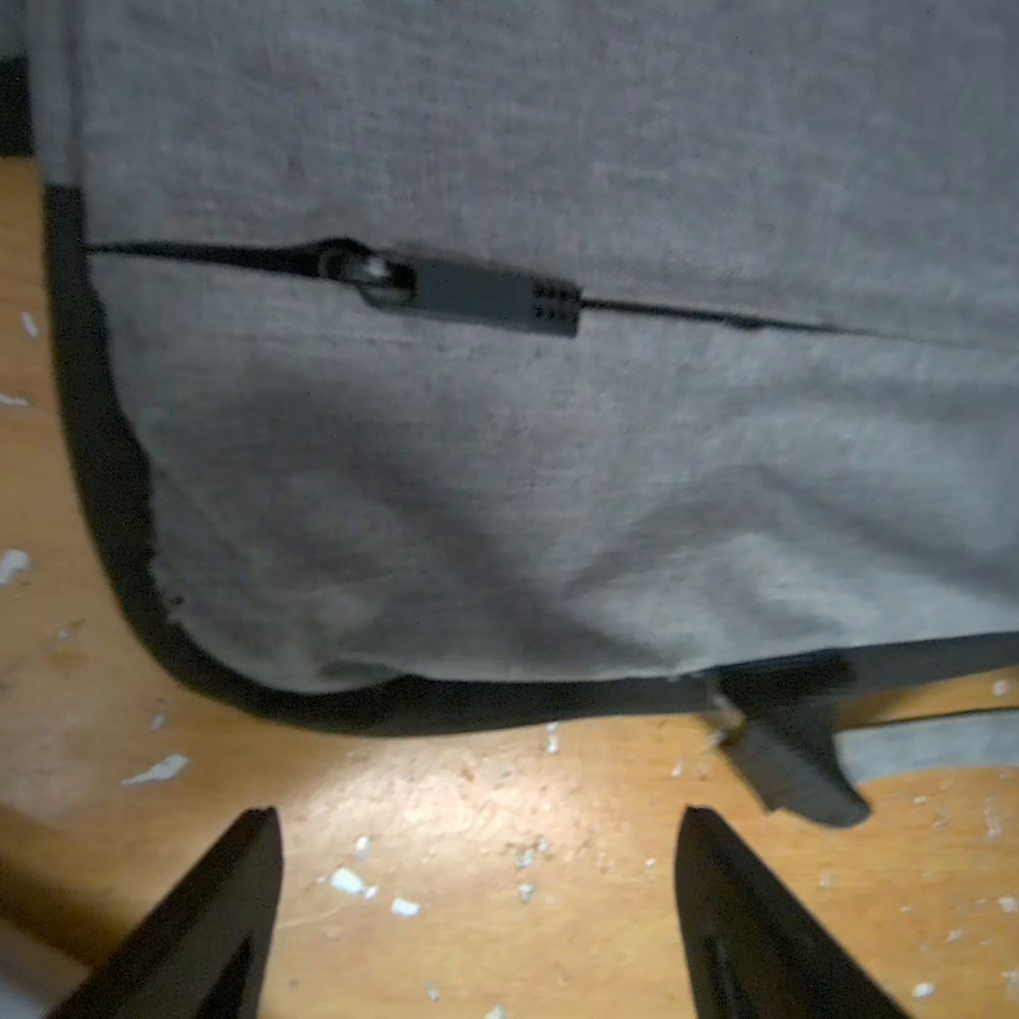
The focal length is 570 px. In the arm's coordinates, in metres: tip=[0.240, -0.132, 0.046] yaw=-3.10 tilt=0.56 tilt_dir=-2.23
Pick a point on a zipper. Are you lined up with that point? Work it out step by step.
Zipper: pixel (405, 284)
Going straight down, the gripper lands at: (390, 733)
Gap right in the image ~ -0.005 m, after correcting for the viewing angle (in raw pixels, the point is right of the landing spot)
Gap up in the image ~ 0.085 m
Image right, in the arm's axes = (cos(yaw), sin(yaw)) = (cos(-3.10), sin(-3.10)) = (-0.999, -0.042)
Image up, in the arm's axes = (-sin(yaw), cos(yaw)) = (0.042, -0.999)
Move = gap right * image right + gap up * image up = -0.005 * (-0.999, -0.042) + 0.085 * (0.042, -0.999) = (0.009, -0.085) m
Goal = tip + move = (0.240, -0.132) + (0.009, -0.085) = (0.249, -0.217) m
Distance to move = sqrt(0.009**2 + (-0.085)**2) = 0.085 m
Lined up (within 0.02 m)? 0.085 >= 0.02, so no
